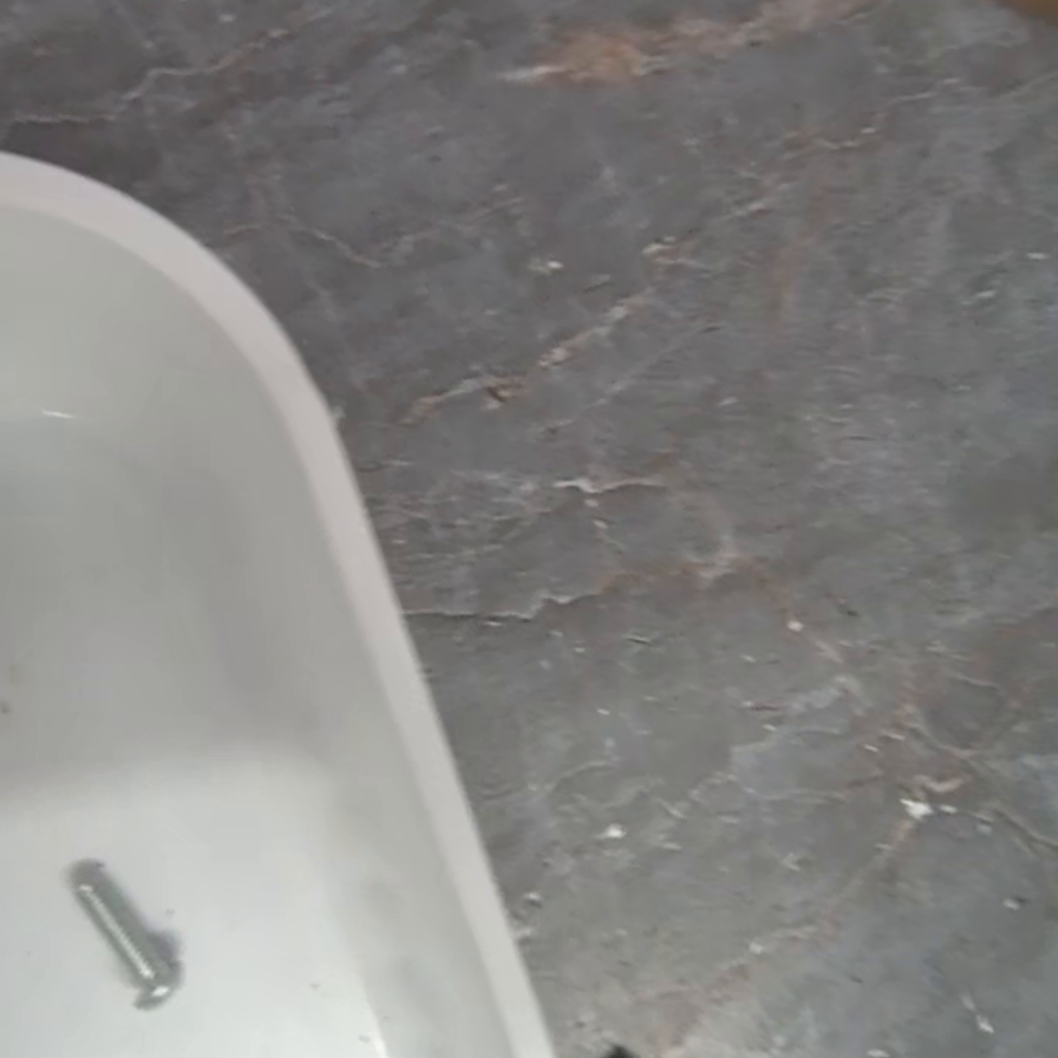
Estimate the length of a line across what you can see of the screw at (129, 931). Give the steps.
Actual size ≈ 2.7 cm
Edges: (87, 859), (167, 997)
Size in pixels = √((167 - 87)² + (997 - 859)²) = 160 px
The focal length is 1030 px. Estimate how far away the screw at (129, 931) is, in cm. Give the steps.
Depth = focal length × actual size / size in pixels = 1030 × 2.7 / 160 = 17.4 cm
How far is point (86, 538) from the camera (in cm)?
18.1
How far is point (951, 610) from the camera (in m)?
0.228
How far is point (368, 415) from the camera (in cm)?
19.8
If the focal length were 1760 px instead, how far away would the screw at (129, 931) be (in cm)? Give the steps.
Depth = focal length × actual size / size in pixels = 1760 × 2.7 / 160 = 29.7 cm
